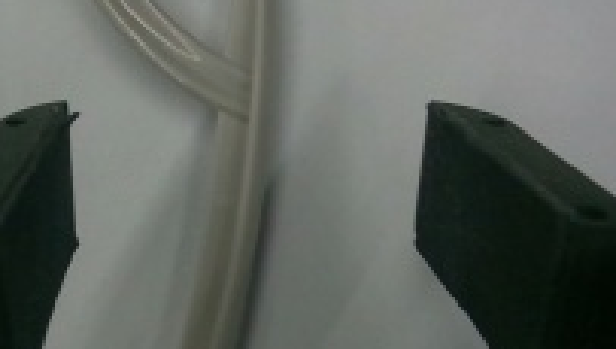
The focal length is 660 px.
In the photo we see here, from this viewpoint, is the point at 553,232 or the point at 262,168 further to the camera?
the point at 262,168

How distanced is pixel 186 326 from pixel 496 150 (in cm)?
6.4

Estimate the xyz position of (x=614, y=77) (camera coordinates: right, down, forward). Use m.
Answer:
(0.056, -0.019, 0.133)

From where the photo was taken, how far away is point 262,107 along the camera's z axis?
12.5cm

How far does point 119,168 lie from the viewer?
0.128 metres

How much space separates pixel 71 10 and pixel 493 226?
0.096m

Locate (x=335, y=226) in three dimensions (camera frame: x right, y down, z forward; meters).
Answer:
(0.005, 0.009, 0.127)

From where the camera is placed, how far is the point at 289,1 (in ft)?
0.441

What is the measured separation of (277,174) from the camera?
0.129m

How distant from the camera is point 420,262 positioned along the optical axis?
12.7 centimetres

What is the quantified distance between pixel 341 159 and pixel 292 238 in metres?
0.018

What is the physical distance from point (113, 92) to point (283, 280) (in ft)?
0.166

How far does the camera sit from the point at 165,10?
13.3 centimetres

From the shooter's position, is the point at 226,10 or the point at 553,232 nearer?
the point at 553,232

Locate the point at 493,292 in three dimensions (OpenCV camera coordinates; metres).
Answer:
(0.022, 0.014, 0.087)

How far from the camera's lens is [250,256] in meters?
0.124

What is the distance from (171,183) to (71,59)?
3.5 centimetres

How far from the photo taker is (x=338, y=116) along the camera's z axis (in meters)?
0.131

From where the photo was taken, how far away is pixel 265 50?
0.126 m

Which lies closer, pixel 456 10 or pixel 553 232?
pixel 553 232
